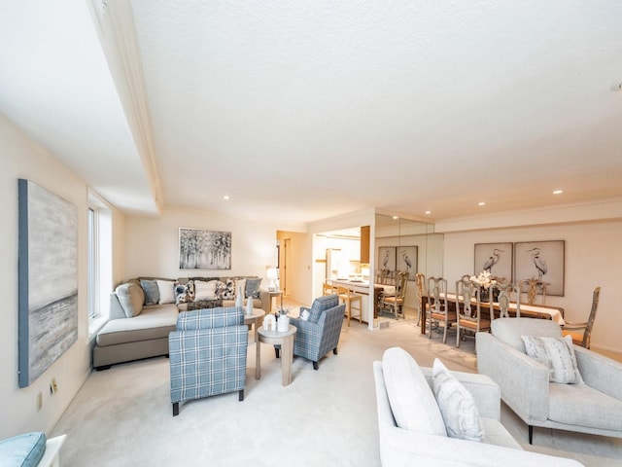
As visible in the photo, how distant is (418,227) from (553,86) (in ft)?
16.2

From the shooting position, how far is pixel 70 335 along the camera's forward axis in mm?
2248

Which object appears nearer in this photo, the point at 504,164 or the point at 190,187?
the point at 504,164

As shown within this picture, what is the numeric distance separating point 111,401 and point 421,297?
4728mm

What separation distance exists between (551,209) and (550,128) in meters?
3.49

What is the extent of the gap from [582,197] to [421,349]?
3.35 metres

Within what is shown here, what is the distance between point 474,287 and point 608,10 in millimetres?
4164

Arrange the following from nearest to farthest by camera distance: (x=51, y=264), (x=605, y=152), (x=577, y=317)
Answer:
(x=51, y=264)
(x=605, y=152)
(x=577, y=317)

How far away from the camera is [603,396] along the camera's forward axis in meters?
1.92

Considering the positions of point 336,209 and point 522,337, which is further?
point 336,209

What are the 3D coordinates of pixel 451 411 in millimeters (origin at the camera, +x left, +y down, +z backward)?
(-707, 893, -1288)

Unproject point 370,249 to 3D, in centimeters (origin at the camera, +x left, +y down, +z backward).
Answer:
(-121, 32, -516)

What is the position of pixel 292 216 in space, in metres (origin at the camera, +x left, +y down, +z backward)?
(0.46, -0.42, -6.25)

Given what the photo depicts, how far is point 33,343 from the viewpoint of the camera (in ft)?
5.48

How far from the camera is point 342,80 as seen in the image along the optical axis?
1443 millimetres

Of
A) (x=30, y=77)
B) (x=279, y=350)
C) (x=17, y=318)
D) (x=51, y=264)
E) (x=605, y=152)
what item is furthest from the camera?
(x=279, y=350)

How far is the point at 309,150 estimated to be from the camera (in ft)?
7.89

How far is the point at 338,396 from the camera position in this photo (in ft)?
8.61

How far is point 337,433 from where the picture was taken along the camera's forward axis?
2.07m

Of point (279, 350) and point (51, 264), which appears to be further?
point (279, 350)

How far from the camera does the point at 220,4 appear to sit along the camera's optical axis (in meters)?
1.02

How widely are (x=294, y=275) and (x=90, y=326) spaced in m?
5.15

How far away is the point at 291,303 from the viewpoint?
7.48 metres
